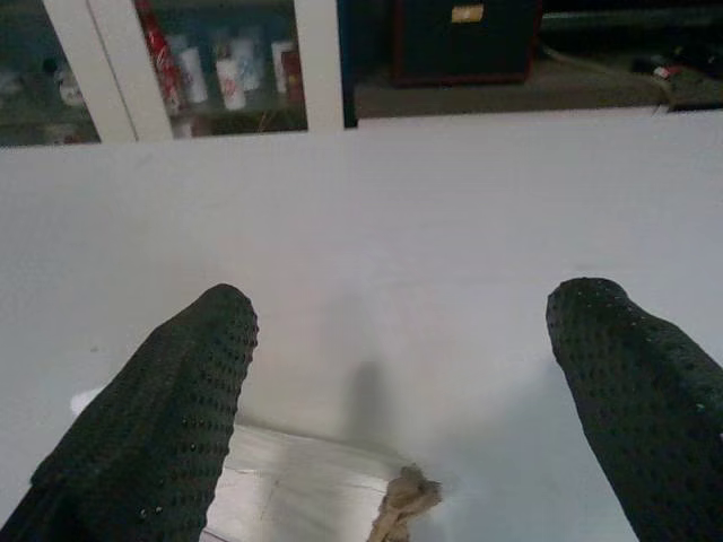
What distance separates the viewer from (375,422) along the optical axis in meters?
0.193

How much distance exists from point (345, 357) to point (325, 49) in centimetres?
66.8

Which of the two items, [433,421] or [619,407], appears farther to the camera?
[433,421]

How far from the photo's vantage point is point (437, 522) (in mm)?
162

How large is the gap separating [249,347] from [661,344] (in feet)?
0.248

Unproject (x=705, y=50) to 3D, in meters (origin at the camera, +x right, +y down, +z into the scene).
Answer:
(0.656, -0.434, 0.887)

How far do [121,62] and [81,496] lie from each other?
87.1 cm

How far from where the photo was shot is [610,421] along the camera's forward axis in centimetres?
7.8

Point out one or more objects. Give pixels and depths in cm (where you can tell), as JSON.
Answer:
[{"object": "paper scrap", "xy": [315, 497], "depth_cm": 17.1}, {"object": "glass cabinets", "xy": [202, 69]}]

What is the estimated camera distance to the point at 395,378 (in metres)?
0.209

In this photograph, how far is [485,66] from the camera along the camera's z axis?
80.8 centimetres

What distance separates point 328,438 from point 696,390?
151 mm

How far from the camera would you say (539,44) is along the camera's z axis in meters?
0.935

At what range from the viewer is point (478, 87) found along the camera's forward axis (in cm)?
82.1

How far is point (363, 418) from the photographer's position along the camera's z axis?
0.639 feet

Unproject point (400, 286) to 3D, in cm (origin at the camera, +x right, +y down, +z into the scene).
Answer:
(1.9, 0.7, 25.4)

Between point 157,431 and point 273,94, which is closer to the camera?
point 157,431

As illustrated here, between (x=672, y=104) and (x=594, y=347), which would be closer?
(x=594, y=347)
